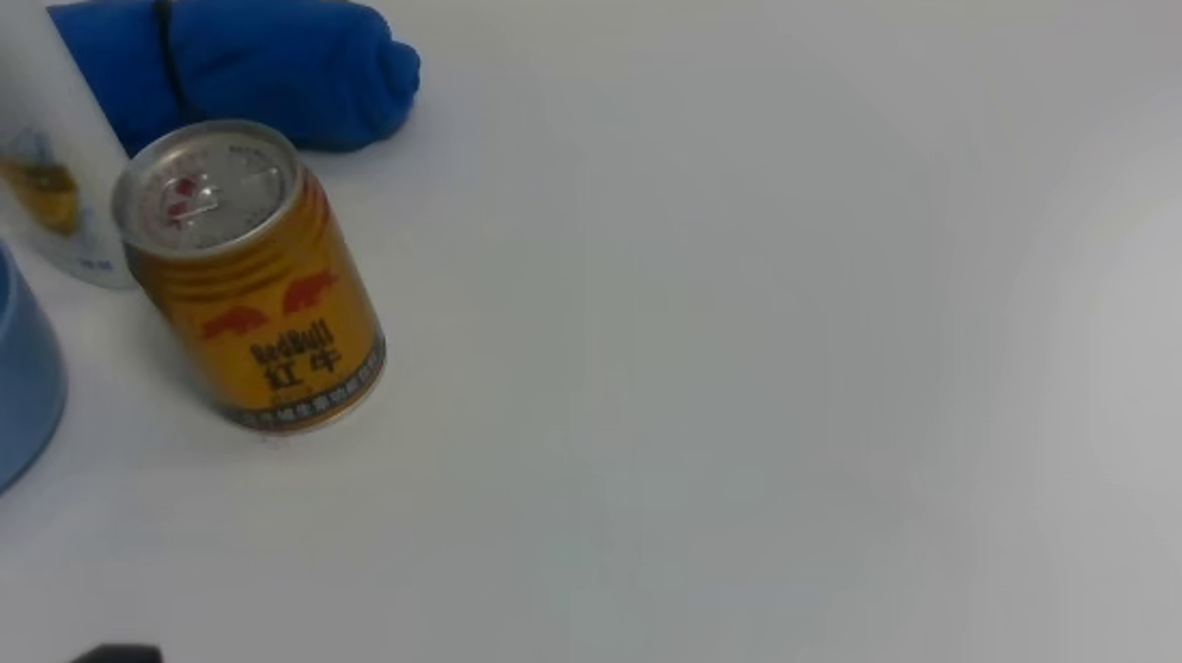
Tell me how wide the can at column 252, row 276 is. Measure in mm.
63 mm.

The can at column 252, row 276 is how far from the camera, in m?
0.413 m.

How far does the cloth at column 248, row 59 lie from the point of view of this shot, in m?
0.515 m.

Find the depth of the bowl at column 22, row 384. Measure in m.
0.451 m.

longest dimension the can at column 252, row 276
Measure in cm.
10.8 cm.

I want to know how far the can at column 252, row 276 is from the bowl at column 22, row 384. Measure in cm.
10.3 cm.

